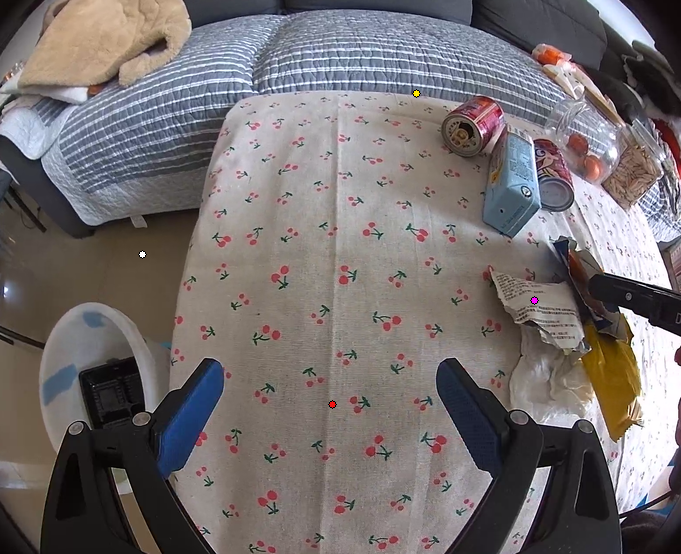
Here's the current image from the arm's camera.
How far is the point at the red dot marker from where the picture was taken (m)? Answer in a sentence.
The distance between the lens and the point at the red dot marker is 0.144 m.
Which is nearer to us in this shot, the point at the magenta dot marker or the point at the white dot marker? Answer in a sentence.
Between the point at the magenta dot marker and the point at the white dot marker, the one more in the foreground is the point at the magenta dot marker.
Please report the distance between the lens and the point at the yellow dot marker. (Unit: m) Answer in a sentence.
Along the camera's viewing axis, the point at the yellow dot marker is 0.302 m out.
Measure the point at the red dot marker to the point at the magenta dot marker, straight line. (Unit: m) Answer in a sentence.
The point at the magenta dot marker lies at a distance from the point at the red dot marker of about 0.147 m.
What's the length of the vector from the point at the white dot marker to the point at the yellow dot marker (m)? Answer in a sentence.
distance from the point at the white dot marker to the point at the yellow dot marker is roughly 0.671 m
